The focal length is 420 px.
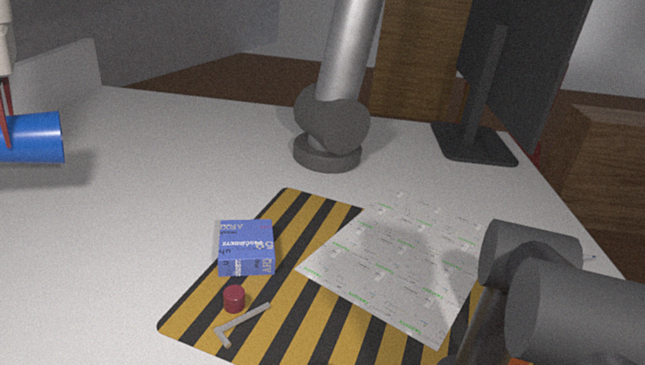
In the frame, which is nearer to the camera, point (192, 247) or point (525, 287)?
point (525, 287)

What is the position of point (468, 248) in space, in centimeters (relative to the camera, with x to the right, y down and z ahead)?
(23.0, 10.3, 65.3)

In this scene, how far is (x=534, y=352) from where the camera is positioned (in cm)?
20.6

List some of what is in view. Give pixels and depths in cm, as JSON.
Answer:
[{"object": "monitor", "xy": [510, 74], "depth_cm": 82.1}, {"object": "hex key", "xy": [236, 322], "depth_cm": 48.0}, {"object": "cylinder", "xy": [233, 299], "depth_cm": 48.6}]

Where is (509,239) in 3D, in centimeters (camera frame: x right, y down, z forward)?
(13.9, 4.2, 31.0)

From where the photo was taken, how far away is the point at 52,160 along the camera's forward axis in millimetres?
573

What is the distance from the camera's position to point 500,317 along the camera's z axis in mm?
337

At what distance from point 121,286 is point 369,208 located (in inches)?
15.71

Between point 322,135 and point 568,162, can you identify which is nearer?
point 322,135

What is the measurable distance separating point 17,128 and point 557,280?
0.62 m

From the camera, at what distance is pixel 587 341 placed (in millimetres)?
197

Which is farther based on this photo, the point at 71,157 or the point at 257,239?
the point at 71,157

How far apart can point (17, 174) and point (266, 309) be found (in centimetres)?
52.6

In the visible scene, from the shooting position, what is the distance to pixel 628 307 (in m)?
0.20

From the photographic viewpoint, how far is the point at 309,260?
1.943 ft

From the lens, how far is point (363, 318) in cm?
51.0

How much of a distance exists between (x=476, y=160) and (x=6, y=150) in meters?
0.84

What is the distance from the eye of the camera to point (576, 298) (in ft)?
0.66
